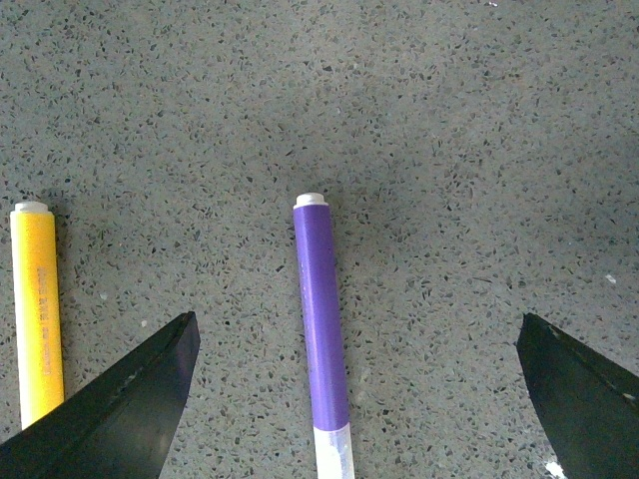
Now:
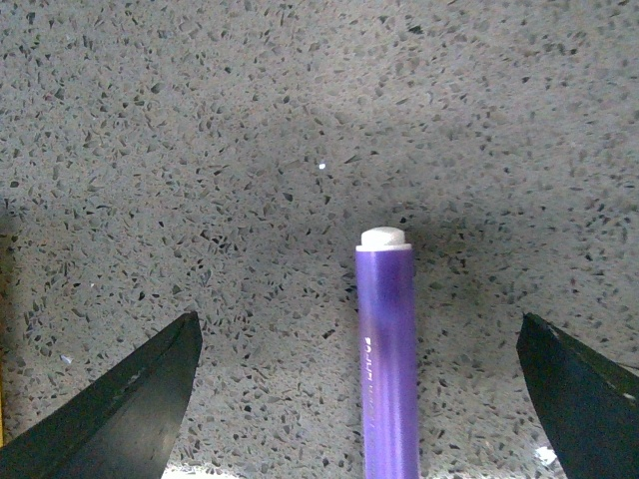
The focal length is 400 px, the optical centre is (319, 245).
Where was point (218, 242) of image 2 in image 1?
[204, 211]
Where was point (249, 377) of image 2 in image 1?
[226, 301]
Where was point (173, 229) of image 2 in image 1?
[174, 204]
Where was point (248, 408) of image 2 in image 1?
[226, 322]
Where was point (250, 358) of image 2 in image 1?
[227, 288]
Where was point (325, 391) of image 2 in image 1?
[279, 308]
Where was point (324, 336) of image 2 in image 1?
[277, 270]
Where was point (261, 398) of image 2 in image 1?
[235, 315]
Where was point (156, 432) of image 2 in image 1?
on the gripper
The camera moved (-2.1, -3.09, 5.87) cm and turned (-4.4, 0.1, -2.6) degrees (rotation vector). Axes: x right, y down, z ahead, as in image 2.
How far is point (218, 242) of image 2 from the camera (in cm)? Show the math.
In image 1: (204, 211)
Lens distortion: small
With the camera's turn undone = (204, 211) rotated by (4.4, -0.1, 2.6) degrees = (204, 175)
Disparity in y = 175 - 242 = -67 px
Pixels from centre = 175 - 245 = -70 px
Depth = (focal length × move down - pixels from centre × move ahead) / disparity = (400 × (-3.09) - (-70) × 5.87) / (-67) = (-1236 - (-410.9)) / (-67) = -825.1 / (-67) = 12.3 cm
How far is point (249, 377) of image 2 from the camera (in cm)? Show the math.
In image 1: (226, 301)
Lens distortion: small
With the camera's turn undone = (226, 301) rotated by (4.4, -0.1, 2.6) degrees = (224, 266)
Disparity in y = 266 - 377 = -111 px
Pixels from centre = 266 - 245 = 21 px
Depth = (focal length × move down - pixels from centre × move ahead) / disparity = (400 × (-3.09) - 21 × 5.87) / (-111) = (-1236 - 123.27) / (-111) = -1359.27 / (-111) = 12.2 cm
